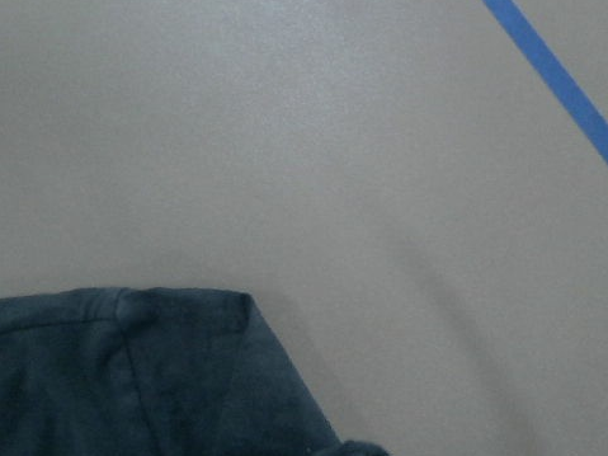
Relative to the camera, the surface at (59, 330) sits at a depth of 22.9 cm.
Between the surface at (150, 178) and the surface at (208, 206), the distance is 2.7 cm.
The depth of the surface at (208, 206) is 23.7 cm.
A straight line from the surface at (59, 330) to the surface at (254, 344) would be 7.7 cm long.
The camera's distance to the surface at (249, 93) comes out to 24.2 cm.
